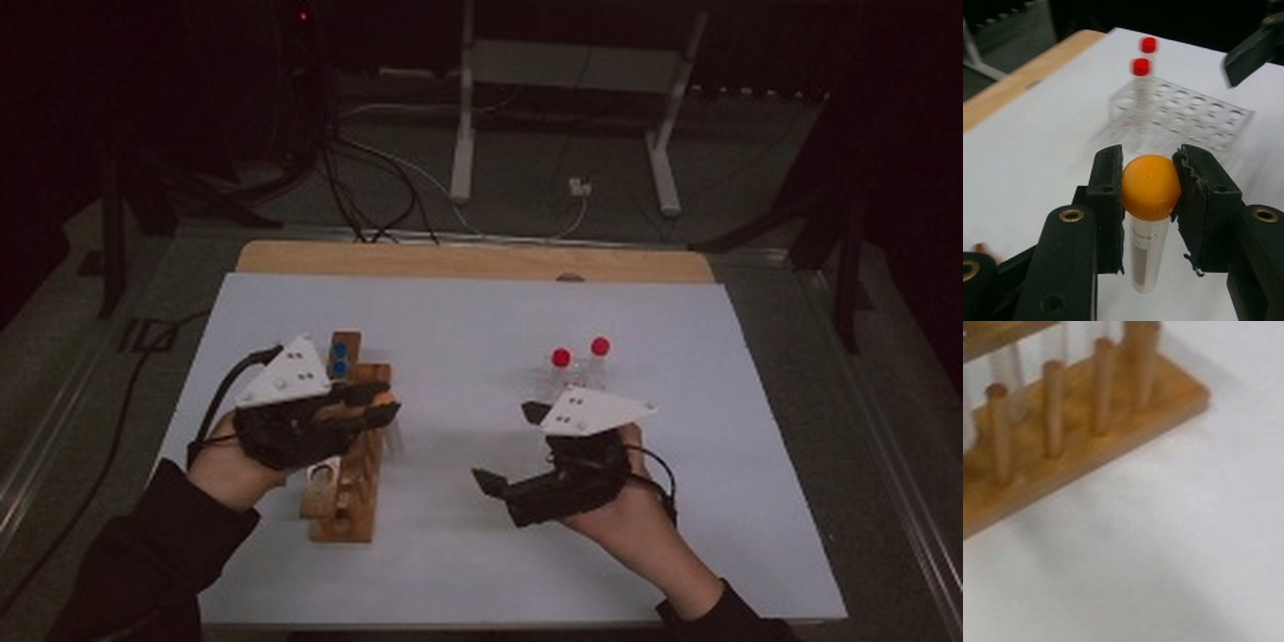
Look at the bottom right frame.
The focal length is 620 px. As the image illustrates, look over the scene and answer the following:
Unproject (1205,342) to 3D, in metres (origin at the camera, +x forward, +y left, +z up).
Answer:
(0.422, -0.053, 0.092)

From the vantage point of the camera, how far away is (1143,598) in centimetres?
28.5

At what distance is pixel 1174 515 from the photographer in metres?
0.319

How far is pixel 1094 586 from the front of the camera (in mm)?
287

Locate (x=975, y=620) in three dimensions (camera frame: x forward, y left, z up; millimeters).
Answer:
(269, 66, -62)

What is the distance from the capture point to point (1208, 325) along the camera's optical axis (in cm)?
43.6

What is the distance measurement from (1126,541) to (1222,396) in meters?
0.127

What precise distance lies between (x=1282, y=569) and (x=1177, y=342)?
18.3cm

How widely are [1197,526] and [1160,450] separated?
5.5 centimetres

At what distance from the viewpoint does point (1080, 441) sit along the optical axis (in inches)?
12.99

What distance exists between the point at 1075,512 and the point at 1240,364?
0.162m

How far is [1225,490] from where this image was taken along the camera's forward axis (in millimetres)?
334

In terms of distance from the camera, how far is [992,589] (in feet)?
0.922

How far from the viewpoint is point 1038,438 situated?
32.9cm

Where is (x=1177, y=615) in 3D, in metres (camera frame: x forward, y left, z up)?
(0.280, -0.023, -0.060)

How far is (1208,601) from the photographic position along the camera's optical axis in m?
0.286
